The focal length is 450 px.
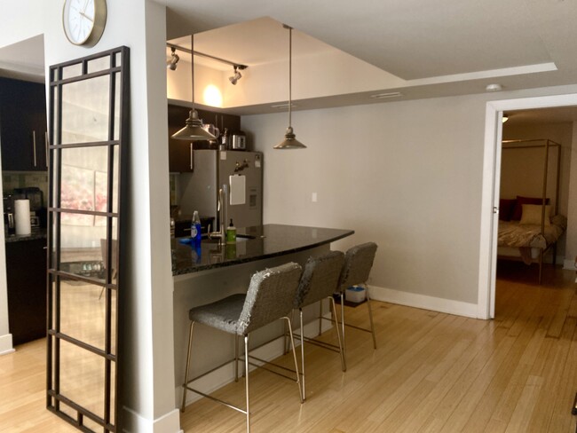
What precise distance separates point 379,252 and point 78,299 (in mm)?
3458

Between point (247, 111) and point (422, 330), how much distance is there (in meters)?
3.42

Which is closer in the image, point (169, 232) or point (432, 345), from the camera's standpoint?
point (169, 232)

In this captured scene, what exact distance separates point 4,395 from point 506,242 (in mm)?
5869

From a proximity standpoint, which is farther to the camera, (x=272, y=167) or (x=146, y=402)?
(x=272, y=167)

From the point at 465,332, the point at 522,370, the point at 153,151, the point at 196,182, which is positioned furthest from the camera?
the point at 196,182

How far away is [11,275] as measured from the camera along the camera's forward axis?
12.1 feet

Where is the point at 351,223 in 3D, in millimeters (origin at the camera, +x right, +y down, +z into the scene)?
(761, 80, 5371)

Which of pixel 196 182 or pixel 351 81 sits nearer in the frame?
pixel 351 81

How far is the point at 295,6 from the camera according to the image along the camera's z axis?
2.35 metres

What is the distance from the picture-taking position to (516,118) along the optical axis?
22.4 feet

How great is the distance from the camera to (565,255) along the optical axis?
718 centimetres

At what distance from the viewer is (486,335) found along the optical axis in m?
4.06

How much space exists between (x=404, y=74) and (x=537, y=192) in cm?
506

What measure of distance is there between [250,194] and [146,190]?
3656 millimetres

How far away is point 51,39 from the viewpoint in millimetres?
2676

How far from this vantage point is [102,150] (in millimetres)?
2396

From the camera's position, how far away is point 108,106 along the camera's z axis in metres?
2.35

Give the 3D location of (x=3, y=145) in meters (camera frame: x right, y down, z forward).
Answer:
(-2.39, -0.60, 3.75)

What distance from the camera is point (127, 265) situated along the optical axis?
7.80 feet

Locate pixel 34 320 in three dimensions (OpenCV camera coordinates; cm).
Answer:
(-219, 90, 387)

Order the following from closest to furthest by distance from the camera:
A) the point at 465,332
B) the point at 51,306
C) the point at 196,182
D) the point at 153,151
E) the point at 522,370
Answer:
the point at 153,151
the point at 51,306
the point at 522,370
the point at 465,332
the point at 196,182

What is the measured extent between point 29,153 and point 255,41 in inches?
90.2
